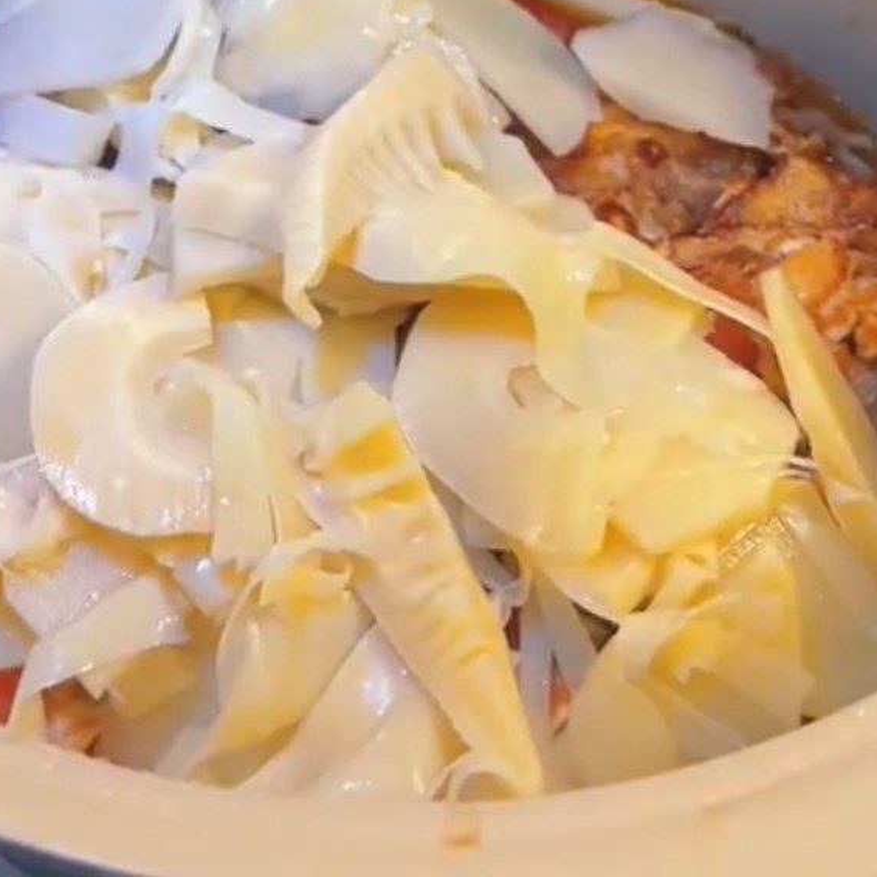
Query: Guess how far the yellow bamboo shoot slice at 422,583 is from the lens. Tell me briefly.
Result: The yellow bamboo shoot slice at 422,583 sits 47.0 centimetres from the camera.
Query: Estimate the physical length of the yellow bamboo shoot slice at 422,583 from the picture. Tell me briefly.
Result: The real-world length of the yellow bamboo shoot slice at 422,583 comes to approximately 8.0 centimetres.
